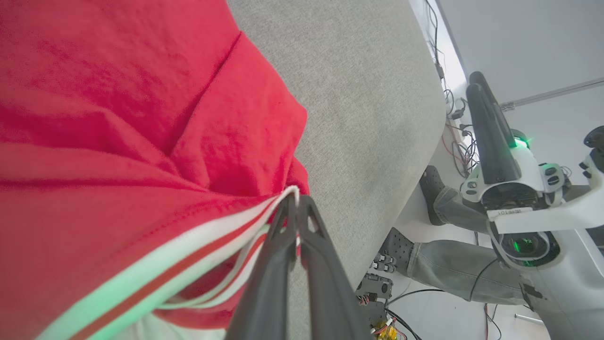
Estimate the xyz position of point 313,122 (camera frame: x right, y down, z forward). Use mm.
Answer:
(12, -37, 213)

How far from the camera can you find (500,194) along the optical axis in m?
0.184

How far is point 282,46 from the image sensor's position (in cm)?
19.9

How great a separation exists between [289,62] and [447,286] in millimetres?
1022

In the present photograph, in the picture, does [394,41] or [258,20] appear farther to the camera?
[394,41]

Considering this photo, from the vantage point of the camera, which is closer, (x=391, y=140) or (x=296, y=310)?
(x=296, y=310)

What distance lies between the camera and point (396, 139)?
310 millimetres

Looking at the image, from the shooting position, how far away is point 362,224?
25.8 centimetres

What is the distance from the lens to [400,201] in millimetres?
316

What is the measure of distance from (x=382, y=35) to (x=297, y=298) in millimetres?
326

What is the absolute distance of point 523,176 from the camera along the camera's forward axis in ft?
0.569

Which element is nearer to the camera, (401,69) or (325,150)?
(325,150)

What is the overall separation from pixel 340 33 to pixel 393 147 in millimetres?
154

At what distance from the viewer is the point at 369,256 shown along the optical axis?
27.1 cm

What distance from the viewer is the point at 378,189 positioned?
0.281 metres

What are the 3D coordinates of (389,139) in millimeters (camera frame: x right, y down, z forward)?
(114, -30, 298)

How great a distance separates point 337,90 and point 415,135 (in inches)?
6.90

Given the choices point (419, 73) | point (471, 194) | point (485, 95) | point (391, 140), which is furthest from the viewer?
point (419, 73)

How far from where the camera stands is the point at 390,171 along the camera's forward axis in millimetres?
299

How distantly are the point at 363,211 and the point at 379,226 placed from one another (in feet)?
0.140

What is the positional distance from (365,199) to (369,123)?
8.7 cm

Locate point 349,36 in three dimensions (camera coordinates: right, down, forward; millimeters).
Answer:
(56, -142, 259)

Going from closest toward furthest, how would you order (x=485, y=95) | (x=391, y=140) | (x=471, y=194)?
(x=485, y=95) < (x=471, y=194) < (x=391, y=140)
